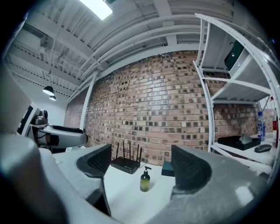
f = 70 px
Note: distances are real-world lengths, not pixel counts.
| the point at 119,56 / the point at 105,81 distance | 886 millimetres |
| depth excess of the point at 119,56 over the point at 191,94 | 907 millimetres |
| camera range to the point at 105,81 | 1352 millimetres |
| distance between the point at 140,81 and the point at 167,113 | 595 millimetres |
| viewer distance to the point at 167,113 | 669 millimetres |
